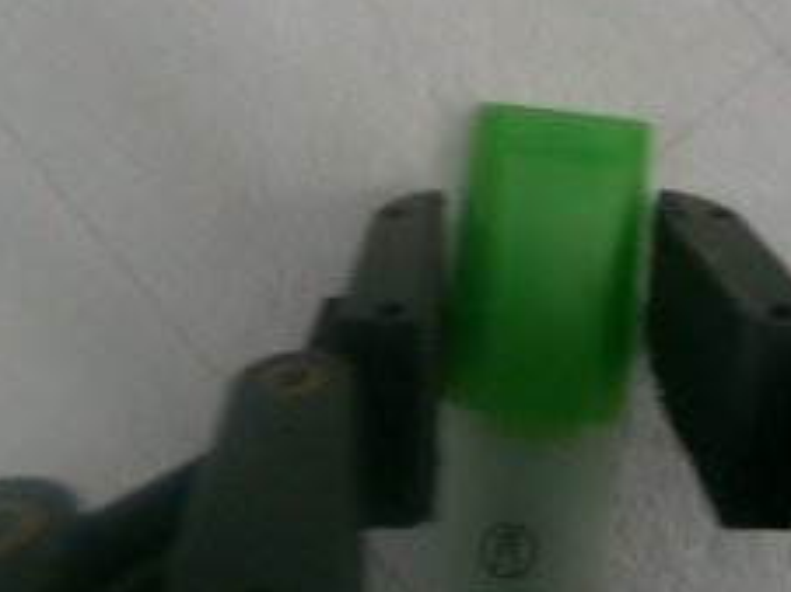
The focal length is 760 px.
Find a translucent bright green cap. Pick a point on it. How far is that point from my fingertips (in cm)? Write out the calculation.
Where the fingertips would meet: at (542, 257), depth ≈ 11.2 cm
Translucent bright green cap: at (540, 310), depth ≈ 8.5 cm
Forward = object depth - fingertip depth = 8.5 - 11.2 = -2.7 cm
Right of the fingertips ≈ -0.2 cm
Down from the fingertips ≈ 0.4 cm
Straight-line distance = sqrt(forward^2 + right^2 + down^2) = sqrt((-2.7)^2 + (-0.2)^2 + 0.4^2) = 2.7 cm
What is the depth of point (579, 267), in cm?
8.6
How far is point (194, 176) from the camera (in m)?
0.111
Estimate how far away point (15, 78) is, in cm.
11.0
